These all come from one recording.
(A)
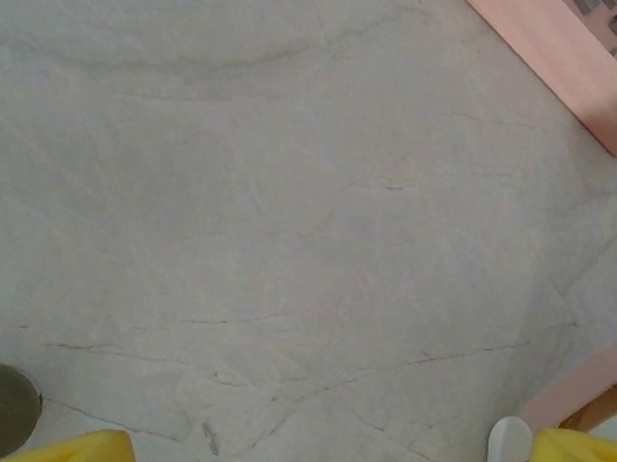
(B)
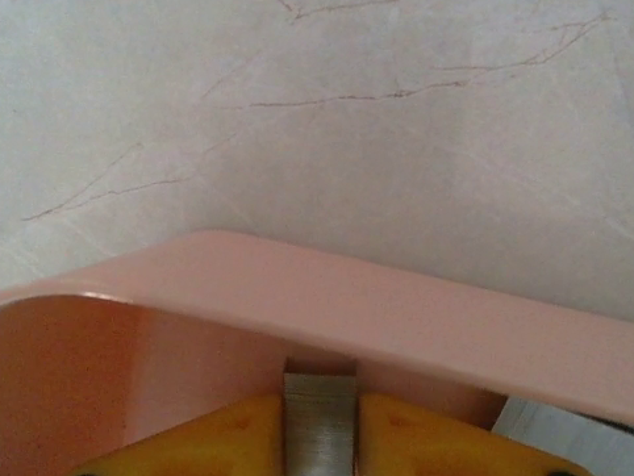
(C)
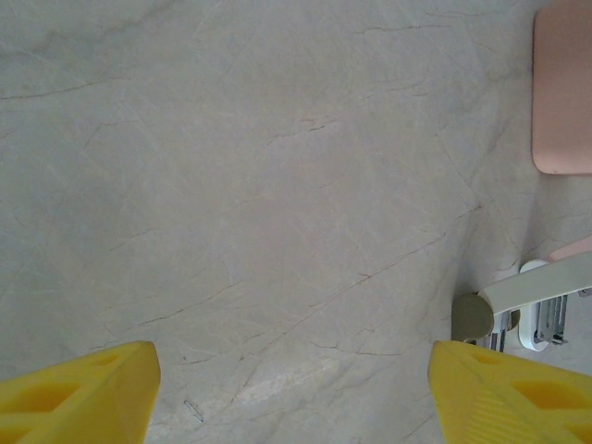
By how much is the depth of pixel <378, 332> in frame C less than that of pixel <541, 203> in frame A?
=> 98 mm.
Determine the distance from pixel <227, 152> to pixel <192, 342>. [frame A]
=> About 78 mm.
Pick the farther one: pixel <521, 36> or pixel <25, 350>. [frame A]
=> Pixel <521, 36>.
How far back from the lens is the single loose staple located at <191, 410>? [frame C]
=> About 149 mm.
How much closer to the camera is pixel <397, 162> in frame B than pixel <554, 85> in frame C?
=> 153 mm.
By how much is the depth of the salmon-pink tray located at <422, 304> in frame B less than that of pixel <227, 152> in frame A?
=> 157 mm.
